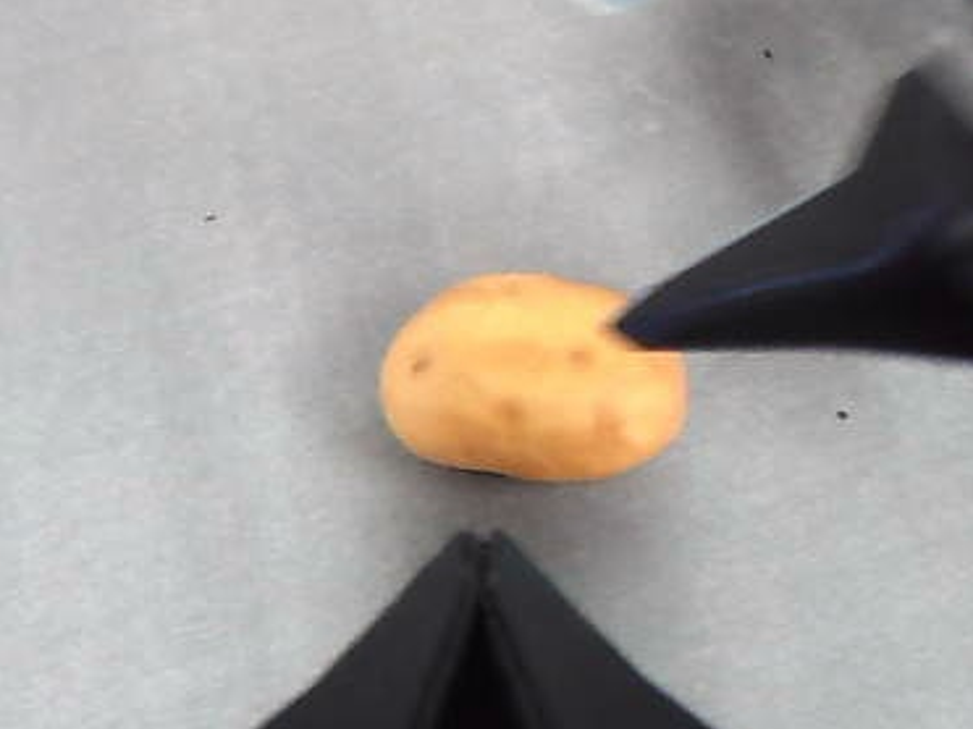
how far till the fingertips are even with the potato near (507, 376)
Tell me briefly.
The along-axis distance from the fingertips to the potato near (507, 376) works out to 191 millimeters.

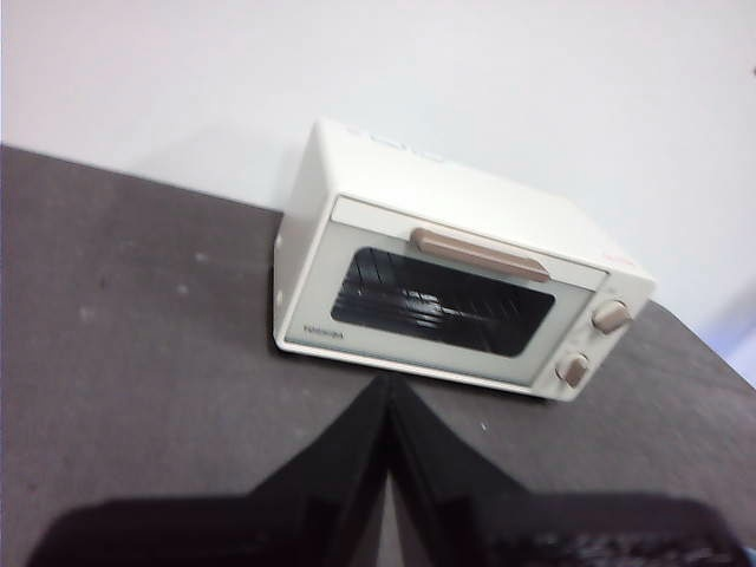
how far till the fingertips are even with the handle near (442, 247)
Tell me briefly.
The along-axis distance from the fingertips to the handle near (442, 247) works out to 333 millimeters.

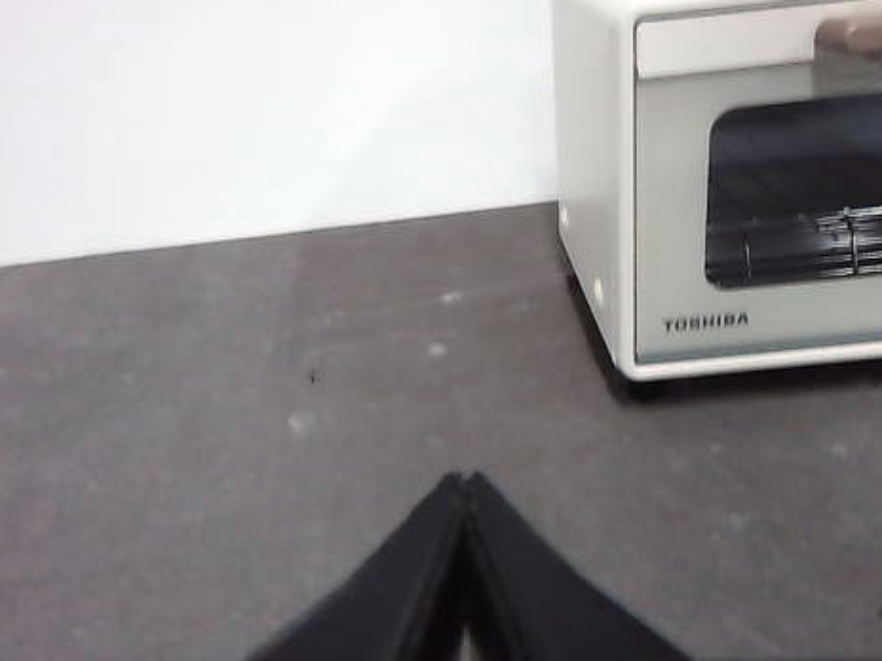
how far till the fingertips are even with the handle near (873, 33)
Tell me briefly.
The along-axis distance from the fingertips to the handle near (873, 33) works out to 244 millimeters.

